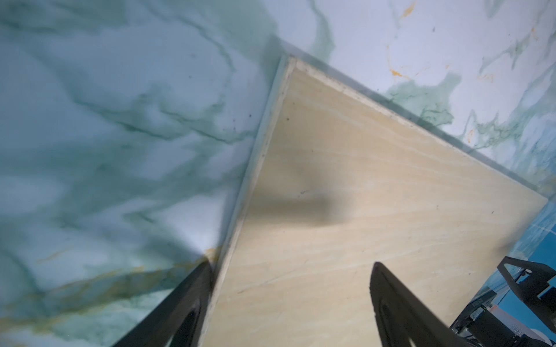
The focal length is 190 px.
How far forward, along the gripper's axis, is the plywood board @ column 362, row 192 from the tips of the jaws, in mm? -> 33 mm
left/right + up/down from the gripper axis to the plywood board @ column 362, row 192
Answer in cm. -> 4.4 cm right, then 2.2 cm up
